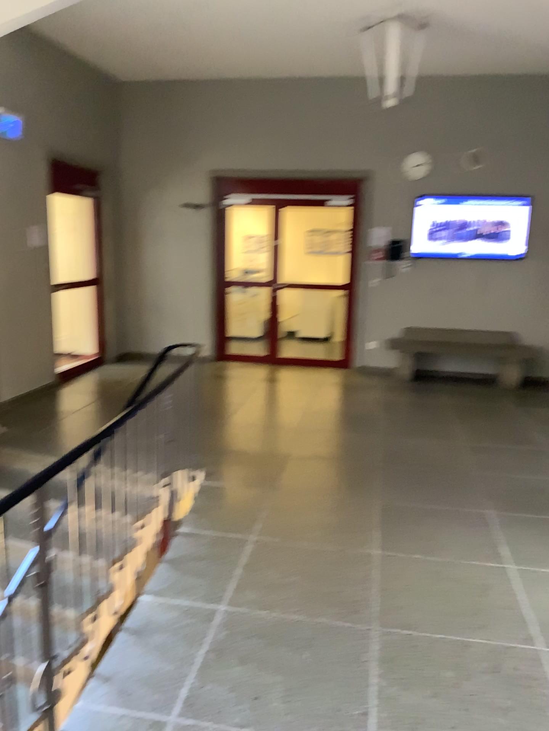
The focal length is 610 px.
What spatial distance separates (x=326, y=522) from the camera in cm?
355

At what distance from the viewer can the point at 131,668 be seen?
232cm

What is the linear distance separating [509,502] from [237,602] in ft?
6.56

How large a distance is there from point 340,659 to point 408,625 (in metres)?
0.39

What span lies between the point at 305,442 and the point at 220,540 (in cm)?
168

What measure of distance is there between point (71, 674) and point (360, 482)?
97.3 inches

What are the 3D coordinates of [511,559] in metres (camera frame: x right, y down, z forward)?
(1.24, 1.06, 3.18)

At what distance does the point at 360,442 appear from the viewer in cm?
491

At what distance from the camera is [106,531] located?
3.97 meters

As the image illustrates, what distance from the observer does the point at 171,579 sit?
2.90m

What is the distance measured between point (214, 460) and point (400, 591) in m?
1.94

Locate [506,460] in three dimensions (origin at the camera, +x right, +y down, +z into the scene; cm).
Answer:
(176, 77, 459)

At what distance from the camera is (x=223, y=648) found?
245 centimetres

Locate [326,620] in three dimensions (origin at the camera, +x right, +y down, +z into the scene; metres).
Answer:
(0.23, 1.14, 2.64)

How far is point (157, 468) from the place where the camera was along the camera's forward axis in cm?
444

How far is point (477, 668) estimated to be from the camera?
2.37m

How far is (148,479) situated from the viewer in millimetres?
4328
